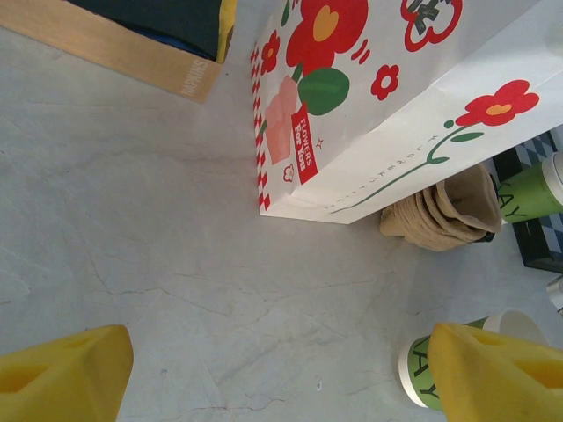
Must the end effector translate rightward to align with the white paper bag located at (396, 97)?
Yep.
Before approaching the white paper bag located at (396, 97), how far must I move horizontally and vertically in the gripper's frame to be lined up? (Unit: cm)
Right: 6.8 cm and up: 4.5 cm.
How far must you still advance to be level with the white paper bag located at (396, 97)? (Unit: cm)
13.9 cm.
